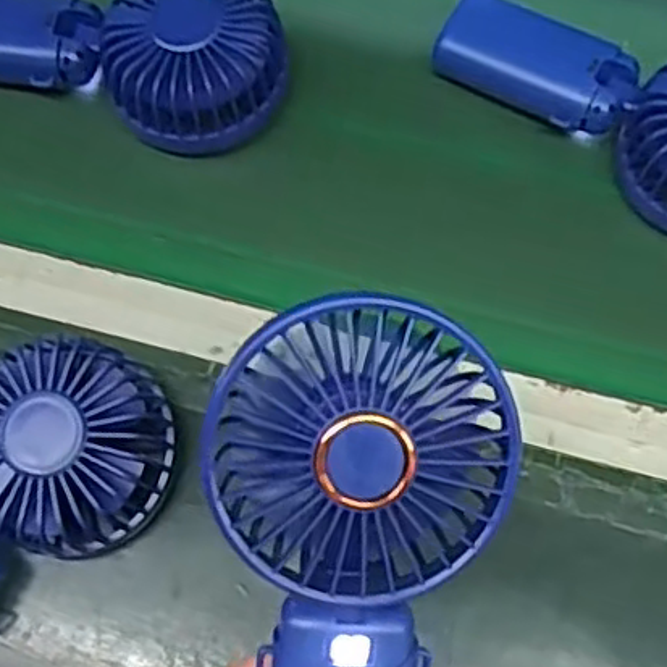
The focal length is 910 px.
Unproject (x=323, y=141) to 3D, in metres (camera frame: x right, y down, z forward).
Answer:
(-0.006, -0.099, 0.484)

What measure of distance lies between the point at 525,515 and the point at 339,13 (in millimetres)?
271

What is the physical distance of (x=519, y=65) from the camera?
17.57 inches

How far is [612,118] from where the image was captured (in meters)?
0.440

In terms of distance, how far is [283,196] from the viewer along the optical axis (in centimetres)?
48.4

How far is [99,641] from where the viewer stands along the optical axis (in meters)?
0.358

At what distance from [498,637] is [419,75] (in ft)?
0.924

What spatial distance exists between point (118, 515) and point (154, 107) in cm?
18.9

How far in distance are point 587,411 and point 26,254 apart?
0.265 meters

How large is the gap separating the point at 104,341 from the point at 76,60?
0.504 feet

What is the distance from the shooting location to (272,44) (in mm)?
439

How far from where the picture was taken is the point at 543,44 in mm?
447

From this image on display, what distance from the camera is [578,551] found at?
378mm

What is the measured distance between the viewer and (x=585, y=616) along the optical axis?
14.56 inches

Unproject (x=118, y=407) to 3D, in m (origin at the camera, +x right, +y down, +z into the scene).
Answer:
(-0.083, 0.029, 0.347)

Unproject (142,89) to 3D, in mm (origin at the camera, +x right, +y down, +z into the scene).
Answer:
(-88, -110, 423)

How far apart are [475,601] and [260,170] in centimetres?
24.2

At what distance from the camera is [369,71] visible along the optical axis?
47.9cm
